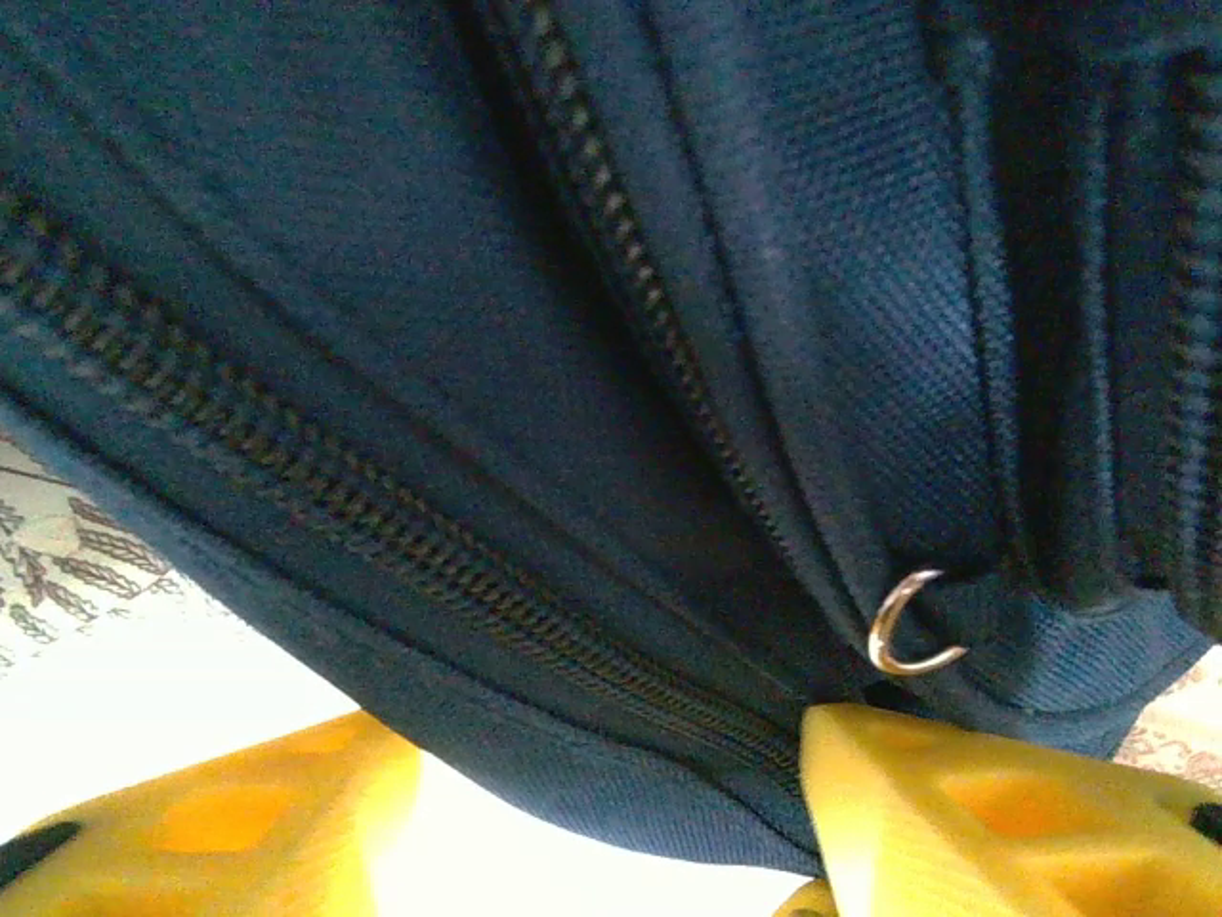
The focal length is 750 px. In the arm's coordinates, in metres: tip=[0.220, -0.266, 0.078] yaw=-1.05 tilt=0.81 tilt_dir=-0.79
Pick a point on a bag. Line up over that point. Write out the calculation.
Bag: pixel (537, 526)
Where the gripper would land: (631, 732)
Gap right in the picture: about -0.018 m
Gap up in the picture: about 0.035 m
Picture right, in the arm's axes = (cos(yaw), sin(yaw)) = (cos(-1.05), sin(-1.05)) = (0.498, -0.867)
Picture up, in the arm's axes = (-sin(yaw), cos(yaw)) = (0.867, 0.498)
Move = gap right * picture right + gap up * picture up = -0.018 * (0.498, -0.867) + 0.035 * (0.867, 0.498) = (0.021, 0.033) m
New position = tip + move = (0.220, -0.266) + (0.021, 0.033) = (0.241, -0.233) m
Length of the move = sqrt(0.021^2 + 0.033^2) = 0.039 m
Lined up to begin with (within 0.02 m)? 0.039 >= 0.02, so no
